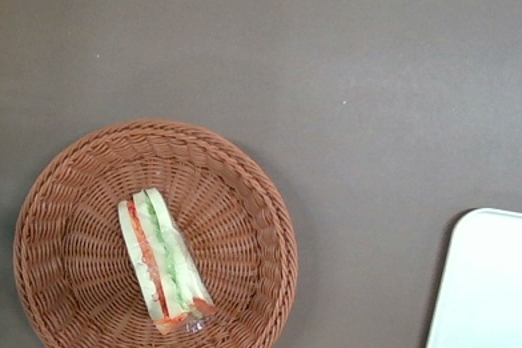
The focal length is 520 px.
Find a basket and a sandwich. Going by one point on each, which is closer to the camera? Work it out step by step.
Basket: at (79, 338), depth ≈ 57.0 cm
Sandwich: at (161, 260), depth ≈ 49.9 cm
Depths: 49.9 < 57.0
Closer: sandwich
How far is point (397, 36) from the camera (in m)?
0.527
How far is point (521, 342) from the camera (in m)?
0.562
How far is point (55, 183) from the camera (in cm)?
52.9
